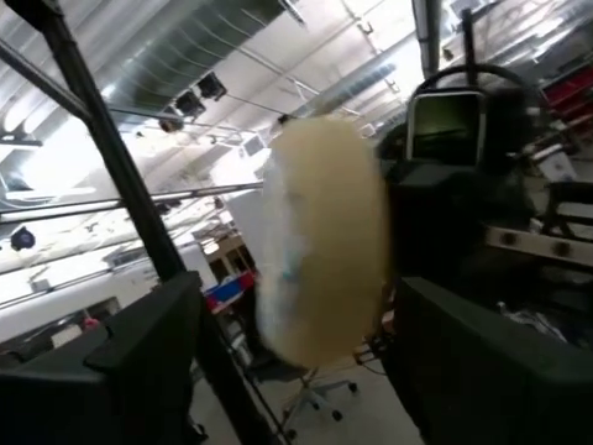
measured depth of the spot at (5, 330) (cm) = 431
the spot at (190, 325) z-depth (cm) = 9
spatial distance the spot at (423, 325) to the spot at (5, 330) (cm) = 554
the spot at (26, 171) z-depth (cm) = 280
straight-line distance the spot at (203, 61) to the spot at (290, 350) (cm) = 290
